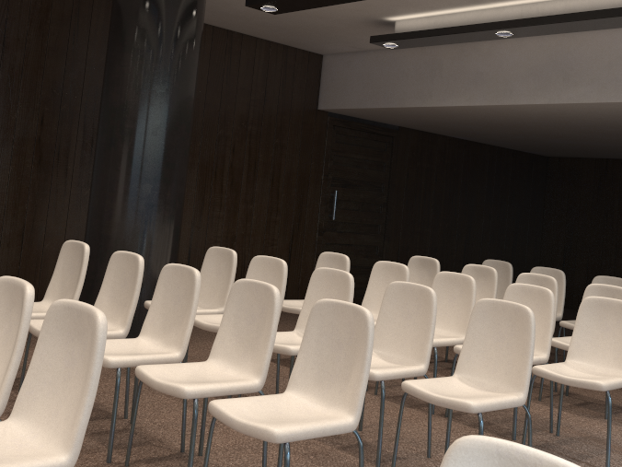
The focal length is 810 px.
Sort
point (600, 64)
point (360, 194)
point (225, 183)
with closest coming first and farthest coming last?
point (600, 64) → point (225, 183) → point (360, 194)

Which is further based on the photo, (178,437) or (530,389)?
(530,389)

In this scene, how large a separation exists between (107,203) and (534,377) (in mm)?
3470

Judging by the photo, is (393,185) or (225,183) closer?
(225,183)

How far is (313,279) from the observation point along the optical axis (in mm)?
5269

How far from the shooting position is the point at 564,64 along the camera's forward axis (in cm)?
764

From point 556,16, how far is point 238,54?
3.88 m

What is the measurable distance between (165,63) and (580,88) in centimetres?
385

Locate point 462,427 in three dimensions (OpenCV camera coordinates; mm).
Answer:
(937, 1195, 5269)

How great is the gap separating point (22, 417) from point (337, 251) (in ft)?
26.1

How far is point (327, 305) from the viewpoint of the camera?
11.7 feet

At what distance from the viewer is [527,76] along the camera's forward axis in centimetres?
792

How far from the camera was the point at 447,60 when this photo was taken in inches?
340

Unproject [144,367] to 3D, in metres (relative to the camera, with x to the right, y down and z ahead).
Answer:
(-0.77, 0.61, 3.77)

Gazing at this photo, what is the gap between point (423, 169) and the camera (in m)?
11.6

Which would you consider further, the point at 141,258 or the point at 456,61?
the point at 456,61

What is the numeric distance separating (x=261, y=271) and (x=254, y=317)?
1733 millimetres

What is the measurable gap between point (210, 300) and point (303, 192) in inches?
163

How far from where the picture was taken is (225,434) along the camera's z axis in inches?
179

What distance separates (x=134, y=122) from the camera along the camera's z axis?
6.39m

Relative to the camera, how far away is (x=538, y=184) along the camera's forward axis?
13685 mm

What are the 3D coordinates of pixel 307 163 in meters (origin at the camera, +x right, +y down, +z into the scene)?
(-0.04, -0.87, 10.01)

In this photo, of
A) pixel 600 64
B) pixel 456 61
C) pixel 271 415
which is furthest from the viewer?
pixel 456 61
